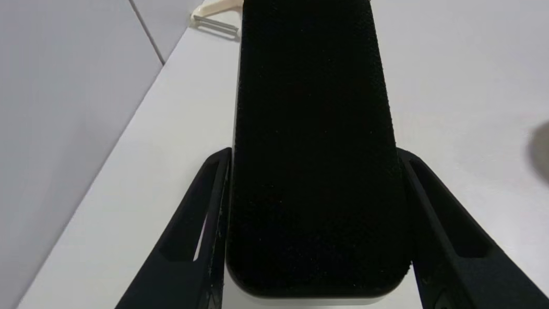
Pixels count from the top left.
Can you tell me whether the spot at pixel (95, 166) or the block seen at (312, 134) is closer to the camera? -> The block seen at (312, 134)
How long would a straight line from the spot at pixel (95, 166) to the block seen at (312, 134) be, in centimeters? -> Around 19.1 centimetres
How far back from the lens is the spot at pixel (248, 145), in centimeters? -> Around 10.0 centimetres
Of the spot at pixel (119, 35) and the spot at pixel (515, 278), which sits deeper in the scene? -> The spot at pixel (119, 35)
